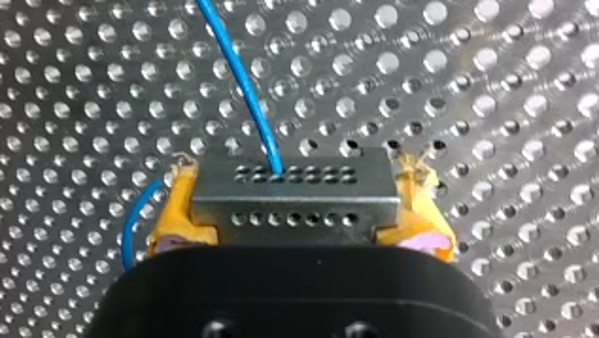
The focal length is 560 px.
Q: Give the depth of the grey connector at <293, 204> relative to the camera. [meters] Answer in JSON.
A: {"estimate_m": 0.118}
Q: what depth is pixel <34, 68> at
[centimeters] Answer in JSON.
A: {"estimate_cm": 30.2}
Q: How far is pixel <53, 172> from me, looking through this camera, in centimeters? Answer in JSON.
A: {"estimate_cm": 33.2}
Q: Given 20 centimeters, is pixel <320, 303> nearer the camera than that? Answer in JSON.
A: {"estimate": true}
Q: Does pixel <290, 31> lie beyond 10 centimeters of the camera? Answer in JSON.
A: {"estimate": true}
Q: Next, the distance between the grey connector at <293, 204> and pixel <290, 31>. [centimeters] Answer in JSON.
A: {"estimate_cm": 15.2}
